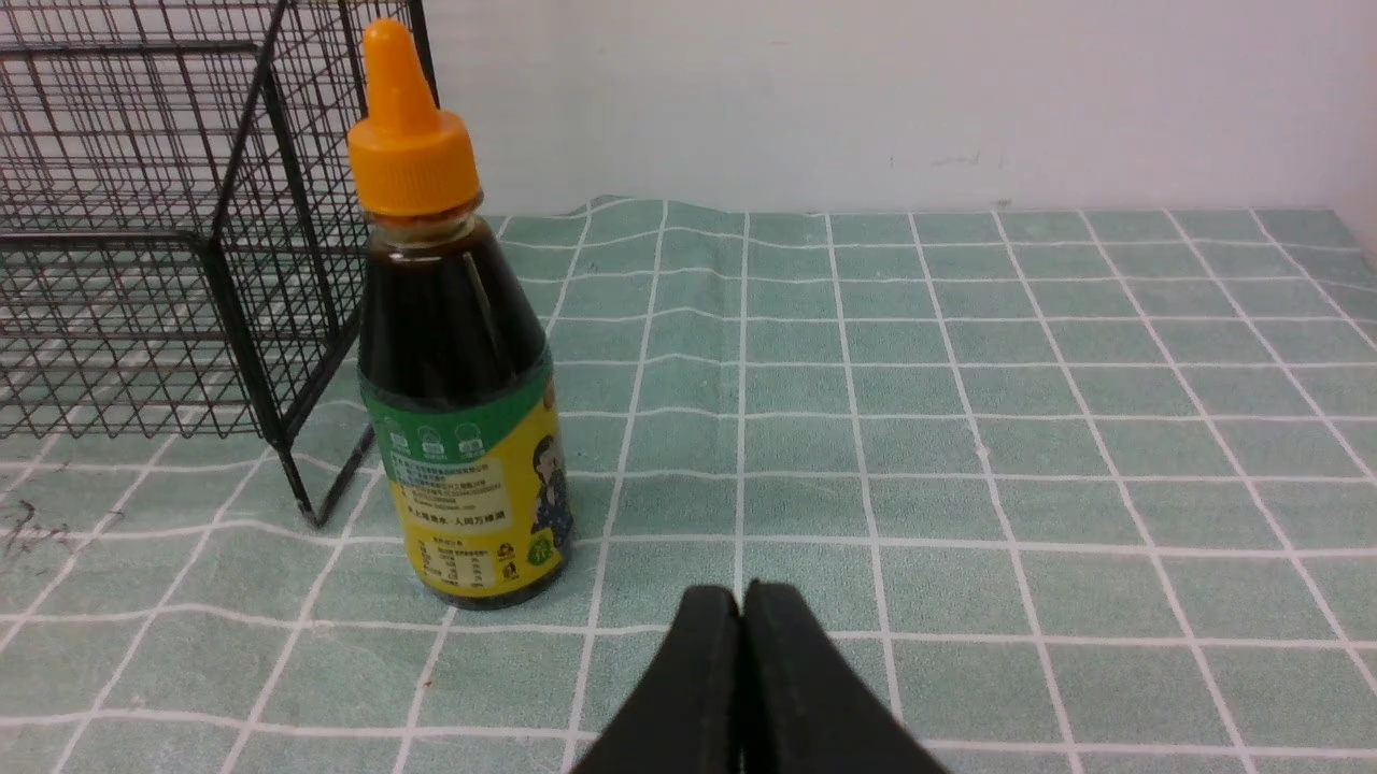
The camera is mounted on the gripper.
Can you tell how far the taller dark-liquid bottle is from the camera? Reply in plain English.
The range from the camera to the taller dark-liquid bottle is 0.268 metres.
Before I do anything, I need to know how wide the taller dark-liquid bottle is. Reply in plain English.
The physical width of the taller dark-liquid bottle comes out to 0.046 metres.
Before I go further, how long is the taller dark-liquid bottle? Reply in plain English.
The estimate for the length of the taller dark-liquid bottle is 0.168 metres.
